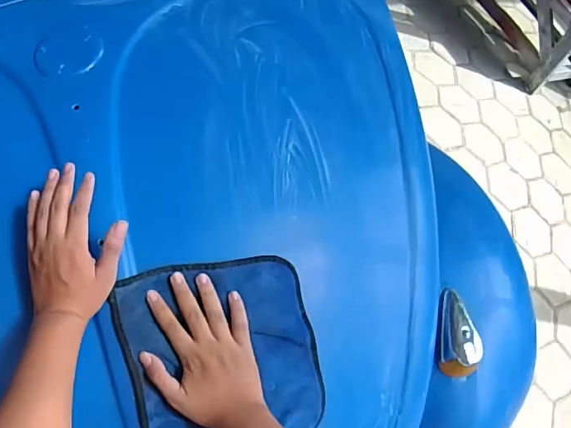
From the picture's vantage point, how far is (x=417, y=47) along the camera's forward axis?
2.10 metres

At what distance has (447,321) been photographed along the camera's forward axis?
30.89 inches

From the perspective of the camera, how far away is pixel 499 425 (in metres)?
0.85

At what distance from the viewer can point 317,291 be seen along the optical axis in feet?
2.08

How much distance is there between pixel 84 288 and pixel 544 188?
196.6 cm

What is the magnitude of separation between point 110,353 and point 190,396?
106mm

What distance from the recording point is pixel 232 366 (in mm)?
548

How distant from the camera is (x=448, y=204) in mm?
921

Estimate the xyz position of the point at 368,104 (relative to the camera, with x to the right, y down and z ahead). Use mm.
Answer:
(126, -166, 742)

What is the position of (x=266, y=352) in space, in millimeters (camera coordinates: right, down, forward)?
(-22, 163, 586)

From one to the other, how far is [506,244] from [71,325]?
2.647 feet

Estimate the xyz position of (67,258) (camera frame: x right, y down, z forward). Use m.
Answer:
(-0.223, 0.040, 0.489)

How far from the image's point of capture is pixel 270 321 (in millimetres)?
587

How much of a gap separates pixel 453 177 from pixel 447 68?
131.0cm

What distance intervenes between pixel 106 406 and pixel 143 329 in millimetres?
107

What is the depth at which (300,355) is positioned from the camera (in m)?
0.60

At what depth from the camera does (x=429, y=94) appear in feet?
6.56

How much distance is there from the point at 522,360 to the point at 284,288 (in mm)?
582
